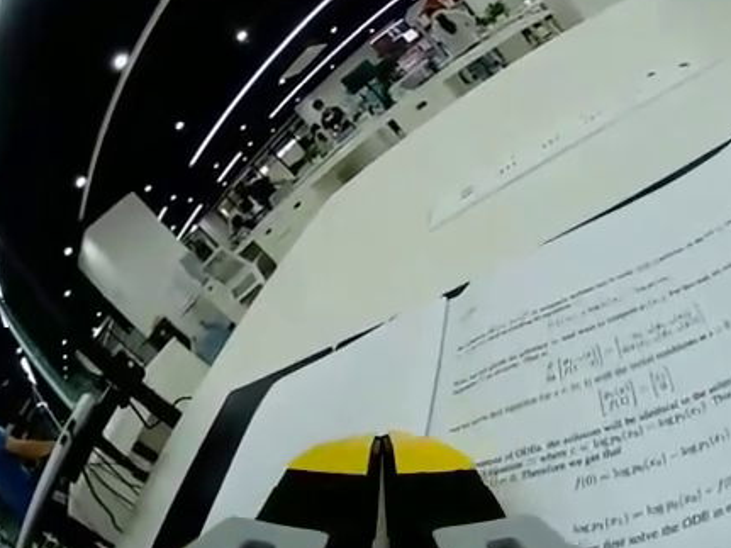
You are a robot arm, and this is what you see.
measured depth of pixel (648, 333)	8 centimetres
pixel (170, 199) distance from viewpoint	502 centimetres
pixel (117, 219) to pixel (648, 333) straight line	518 centimetres
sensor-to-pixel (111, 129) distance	297 centimetres
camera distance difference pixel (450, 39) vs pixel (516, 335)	334 centimetres
